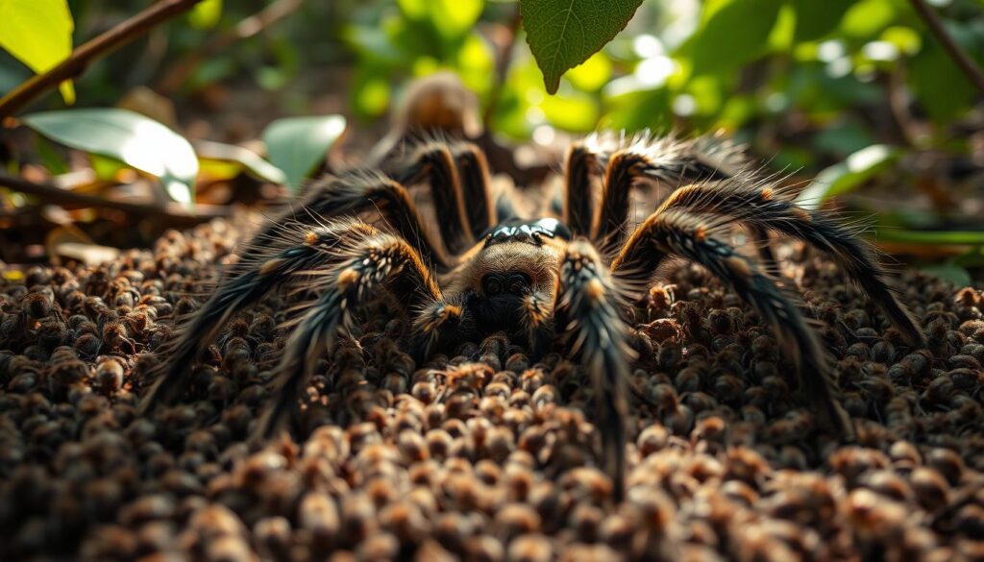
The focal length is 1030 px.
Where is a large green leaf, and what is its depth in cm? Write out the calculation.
Pixel: (126, 144)
Edges: (26, 116), (197, 171)
Size in pixels = sqrt((197 - 26)^2 + (171 - 116)^2) = 180 px
Physical size ≈ 4.3 cm
Distance from the camera = focal length * physical size / size in pixels = 1030 * 4.3 / 180 = 24.6 cm
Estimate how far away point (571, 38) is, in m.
0.207
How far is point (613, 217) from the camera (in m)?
0.249
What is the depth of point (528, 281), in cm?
22.2
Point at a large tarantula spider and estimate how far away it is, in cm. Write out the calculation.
Pixel: (532, 265)
Edges: (219, 282), (869, 253)
Size in pixels = sqrt((869 - 219)^2 + (282 - 253)^2) = 651 px
Physical size ≈ 13.5 cm
Distance from the camera = focal length * physical size / size in pixels = 1030 * 13.5 / 651 = 21.4 cm
